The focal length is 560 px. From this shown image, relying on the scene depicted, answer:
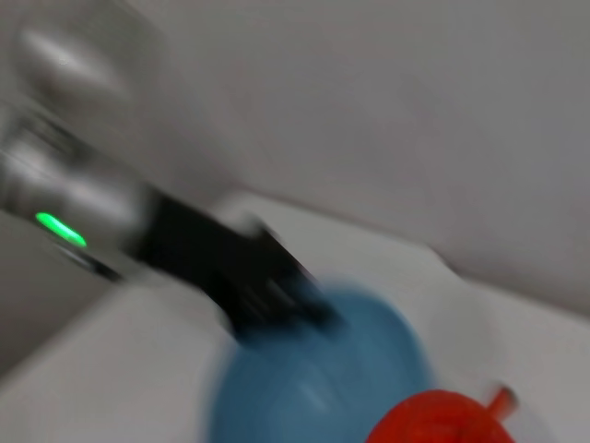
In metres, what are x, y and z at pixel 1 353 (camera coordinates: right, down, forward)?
(-0.686, 0.298, 1.289)

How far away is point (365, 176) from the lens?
1.917ft

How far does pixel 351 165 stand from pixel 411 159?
0.08 m

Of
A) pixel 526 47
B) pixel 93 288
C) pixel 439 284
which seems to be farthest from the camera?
pixel 93 288

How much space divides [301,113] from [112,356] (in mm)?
375

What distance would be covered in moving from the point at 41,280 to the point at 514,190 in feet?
3.45

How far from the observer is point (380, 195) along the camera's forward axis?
1.934ft

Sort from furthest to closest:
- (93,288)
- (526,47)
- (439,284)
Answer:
(93,288), (439,284), (526,47)

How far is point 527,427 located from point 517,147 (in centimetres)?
21.9

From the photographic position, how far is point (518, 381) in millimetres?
475

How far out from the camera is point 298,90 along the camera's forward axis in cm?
55.4

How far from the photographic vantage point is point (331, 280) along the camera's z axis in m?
0.63

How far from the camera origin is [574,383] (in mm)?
457

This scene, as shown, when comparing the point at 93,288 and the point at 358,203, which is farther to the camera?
the point at 93,288

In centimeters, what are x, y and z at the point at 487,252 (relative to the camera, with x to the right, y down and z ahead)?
(18.0, 2.9, 54.3)

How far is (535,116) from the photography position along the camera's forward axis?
402 mm

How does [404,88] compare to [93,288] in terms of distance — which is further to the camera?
[93,288]

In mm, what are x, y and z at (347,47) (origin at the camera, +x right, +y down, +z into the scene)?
(38, -147, 471)

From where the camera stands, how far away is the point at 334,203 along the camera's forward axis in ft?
2.17

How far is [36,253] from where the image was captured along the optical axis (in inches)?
45.64

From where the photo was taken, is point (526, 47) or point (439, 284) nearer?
point (526, 47)

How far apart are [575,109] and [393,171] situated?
199 mm

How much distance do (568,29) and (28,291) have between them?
1181mm
